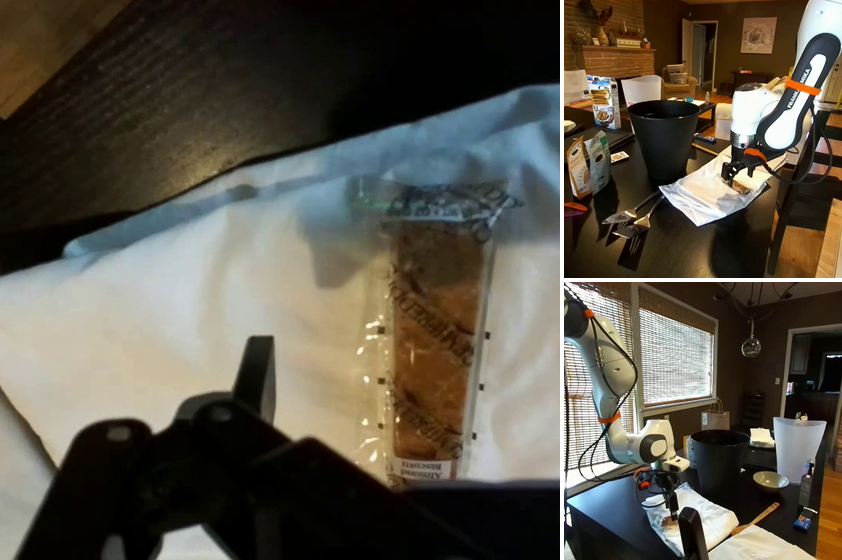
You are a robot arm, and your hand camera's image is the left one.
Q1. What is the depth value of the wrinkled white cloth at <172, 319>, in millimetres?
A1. 206 mm

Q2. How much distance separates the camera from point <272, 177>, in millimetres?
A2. 191 mm

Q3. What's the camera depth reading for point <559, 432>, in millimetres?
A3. 189 mm

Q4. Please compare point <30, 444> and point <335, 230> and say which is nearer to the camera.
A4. point <335, 230>

